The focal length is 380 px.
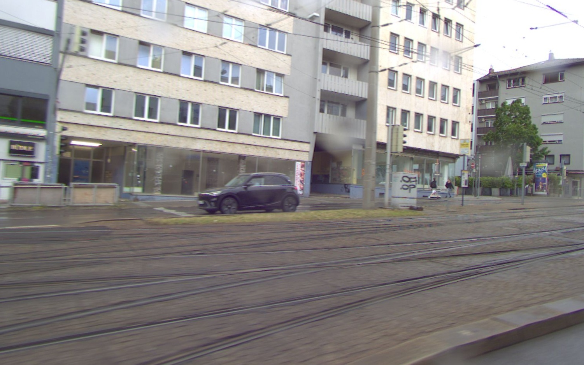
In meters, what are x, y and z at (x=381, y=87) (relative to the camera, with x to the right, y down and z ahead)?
(6.78, -6.92, 29.28)

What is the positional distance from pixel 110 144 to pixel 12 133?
6464 millimetres

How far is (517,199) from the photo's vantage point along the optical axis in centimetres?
2160

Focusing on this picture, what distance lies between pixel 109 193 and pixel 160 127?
520 centimetres

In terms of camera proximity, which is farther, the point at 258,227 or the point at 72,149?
the point at 72,149

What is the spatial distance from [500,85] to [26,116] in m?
60.5

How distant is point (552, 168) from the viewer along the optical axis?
5282cm

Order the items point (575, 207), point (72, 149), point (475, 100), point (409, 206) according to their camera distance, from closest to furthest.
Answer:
point (409, 206), point (575, 207), point (72, 149), point (475, 100)

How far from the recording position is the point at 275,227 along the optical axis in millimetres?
9306

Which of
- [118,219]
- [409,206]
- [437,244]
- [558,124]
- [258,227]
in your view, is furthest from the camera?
[558,124]

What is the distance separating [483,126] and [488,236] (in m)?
57.5

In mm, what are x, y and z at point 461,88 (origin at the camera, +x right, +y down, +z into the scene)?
(14889, -7978, 34392)

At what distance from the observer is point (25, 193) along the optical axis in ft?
50.7

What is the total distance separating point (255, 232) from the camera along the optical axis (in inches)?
340

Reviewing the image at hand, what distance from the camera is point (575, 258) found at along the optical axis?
6.61 metres

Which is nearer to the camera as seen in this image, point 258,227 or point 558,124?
point 258,227

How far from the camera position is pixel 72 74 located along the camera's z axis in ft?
60.9

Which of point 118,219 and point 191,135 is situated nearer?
point 118,219

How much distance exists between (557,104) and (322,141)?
39953 millimetres

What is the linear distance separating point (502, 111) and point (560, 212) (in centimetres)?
4233

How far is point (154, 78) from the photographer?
2077 centimetres

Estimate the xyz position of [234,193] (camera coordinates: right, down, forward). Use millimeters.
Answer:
(-2181, 393, 14390)

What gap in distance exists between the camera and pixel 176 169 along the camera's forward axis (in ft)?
97.5
